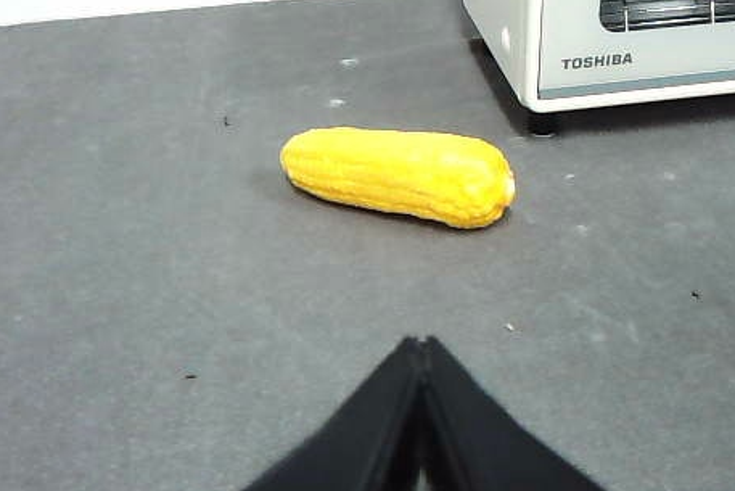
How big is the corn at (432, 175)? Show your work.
Actual size ≈ 12.8 cm
Edges: (287, 145), (514, 193)
Size in pixels = √((514 - 287)² + (193 - 145)²) = 232 px
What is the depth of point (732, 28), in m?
0.417
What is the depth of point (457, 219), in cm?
36.2
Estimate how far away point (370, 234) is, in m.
0.374
